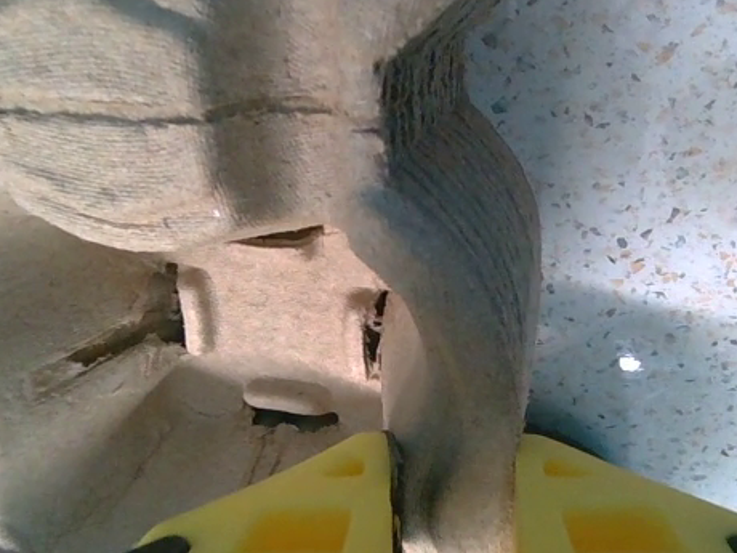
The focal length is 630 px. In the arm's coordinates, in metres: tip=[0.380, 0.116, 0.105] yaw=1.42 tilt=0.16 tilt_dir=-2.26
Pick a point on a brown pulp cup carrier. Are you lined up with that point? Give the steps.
Brown pulp cup carrier: at (220, 85)
Spot straight below the gripper: (453, 468)
Error right in the image ≈ -0.025 m
Error up in the image ≈ 0.056 m
Image right, in the arm's axes = (cos(yaw), sin(yaw)) = (cos(1.42), sin(1.42)) = (0.150, 0.989)
Image up, in the arm's axes = (-sin(yaw), cos(yaw)) = (-0.989, 0.150)
Move = error right · image right + error up · image up = -0.025 · (0.150, 0.989) + 0.056 · (-0.989, 0.150) = (-0.059, -0.016) m
Target = tip + move = (0.380, 0.116) + (-0.059, -0.016) = (0.321, 0.100) m
Length of the move = √((-0.059)² + (-0.016)²) = 0.061 m
Lined up (within 0.02 m)? 0.061 ≥ 0.02, so no
